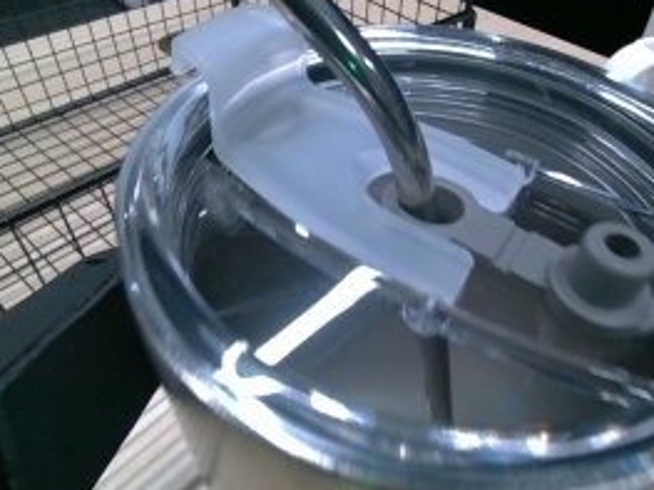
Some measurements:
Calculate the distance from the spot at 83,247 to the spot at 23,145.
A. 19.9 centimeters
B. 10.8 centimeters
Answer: B
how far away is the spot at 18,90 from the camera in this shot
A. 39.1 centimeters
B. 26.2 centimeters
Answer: A
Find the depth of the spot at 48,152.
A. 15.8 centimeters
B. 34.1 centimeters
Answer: B
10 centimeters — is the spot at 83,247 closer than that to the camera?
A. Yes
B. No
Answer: B
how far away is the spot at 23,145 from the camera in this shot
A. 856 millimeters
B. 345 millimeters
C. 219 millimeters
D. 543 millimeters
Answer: B
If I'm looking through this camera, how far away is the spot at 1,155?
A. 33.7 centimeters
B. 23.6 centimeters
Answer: A
